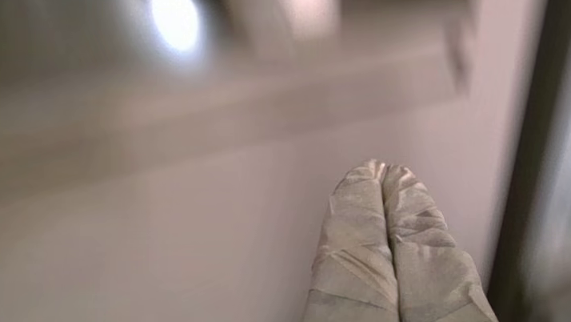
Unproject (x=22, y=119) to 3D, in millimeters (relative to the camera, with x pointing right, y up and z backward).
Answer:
(-138, 21, -295)

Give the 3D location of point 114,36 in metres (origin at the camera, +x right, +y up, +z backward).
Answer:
(-0.103, 0.075, -0.340)

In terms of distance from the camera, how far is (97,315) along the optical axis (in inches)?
14.72

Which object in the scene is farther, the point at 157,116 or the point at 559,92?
the point at 559,92

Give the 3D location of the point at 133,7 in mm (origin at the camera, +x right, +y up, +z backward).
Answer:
(-102, 103, -380)

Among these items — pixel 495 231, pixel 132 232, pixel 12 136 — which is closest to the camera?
pixel 12 136

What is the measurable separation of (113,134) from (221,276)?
142 mm

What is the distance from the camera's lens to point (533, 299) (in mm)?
569

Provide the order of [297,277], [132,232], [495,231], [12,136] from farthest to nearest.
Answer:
[495,231] > [297,277] > [132,232] > [12,136]

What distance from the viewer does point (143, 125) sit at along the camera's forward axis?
1.075 ft

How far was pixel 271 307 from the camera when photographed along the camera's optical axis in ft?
1.45

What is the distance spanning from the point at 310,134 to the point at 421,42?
10.4 cm

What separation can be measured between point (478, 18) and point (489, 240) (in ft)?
0.84

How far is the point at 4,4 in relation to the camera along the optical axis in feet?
1.34

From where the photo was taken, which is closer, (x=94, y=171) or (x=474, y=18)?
(x=94, y=171)

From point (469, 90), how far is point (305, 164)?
15.2cm

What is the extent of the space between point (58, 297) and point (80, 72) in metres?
0.15

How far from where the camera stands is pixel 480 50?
1.335 ft

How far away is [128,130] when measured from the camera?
0.33m

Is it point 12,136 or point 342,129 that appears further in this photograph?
point 342,129

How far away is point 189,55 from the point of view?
314 mm

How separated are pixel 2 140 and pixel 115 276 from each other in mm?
117

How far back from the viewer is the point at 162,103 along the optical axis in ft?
1.07
